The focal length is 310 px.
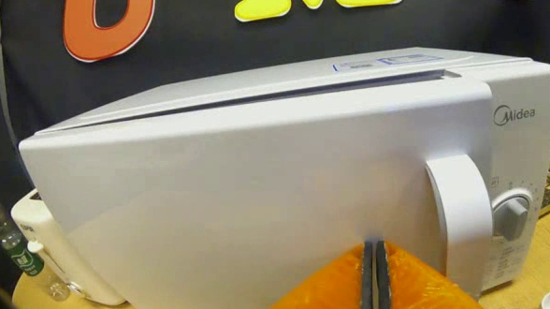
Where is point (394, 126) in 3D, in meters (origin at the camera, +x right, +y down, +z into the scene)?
(0.050, -0.013, 0.118)

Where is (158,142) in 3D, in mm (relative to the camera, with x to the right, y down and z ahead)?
(-57, -4, 137)

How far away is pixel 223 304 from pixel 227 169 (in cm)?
12.0

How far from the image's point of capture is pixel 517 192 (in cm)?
14.2

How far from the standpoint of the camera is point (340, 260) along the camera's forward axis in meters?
0.129

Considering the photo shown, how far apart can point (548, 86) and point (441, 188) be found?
0.099 meters

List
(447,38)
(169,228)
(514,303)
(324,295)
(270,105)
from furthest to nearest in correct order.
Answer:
(447,38) → (514,303) → (169,228) → (270,105) → (324,295)

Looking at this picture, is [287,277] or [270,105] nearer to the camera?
[270,105]

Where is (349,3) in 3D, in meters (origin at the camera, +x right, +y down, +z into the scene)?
(0.127, -0.331, 0.497)

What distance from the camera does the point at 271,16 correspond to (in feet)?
1.692

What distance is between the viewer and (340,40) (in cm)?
52.4

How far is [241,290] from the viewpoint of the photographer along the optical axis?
0.172m

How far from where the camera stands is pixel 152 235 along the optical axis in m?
0.163

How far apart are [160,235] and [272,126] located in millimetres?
103

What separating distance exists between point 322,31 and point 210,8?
0.754 ft

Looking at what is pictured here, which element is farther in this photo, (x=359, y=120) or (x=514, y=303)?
(x=514, y=303)

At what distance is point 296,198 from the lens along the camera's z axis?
0.137 metres

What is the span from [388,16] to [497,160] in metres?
0.491

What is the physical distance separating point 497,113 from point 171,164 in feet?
0.547

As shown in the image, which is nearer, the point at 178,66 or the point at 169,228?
the point at 169,228

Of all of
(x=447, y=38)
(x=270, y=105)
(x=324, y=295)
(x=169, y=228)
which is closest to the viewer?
(x=324, y=295)

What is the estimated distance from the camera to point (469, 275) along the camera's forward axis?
119mm

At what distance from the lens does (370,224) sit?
0.454ft
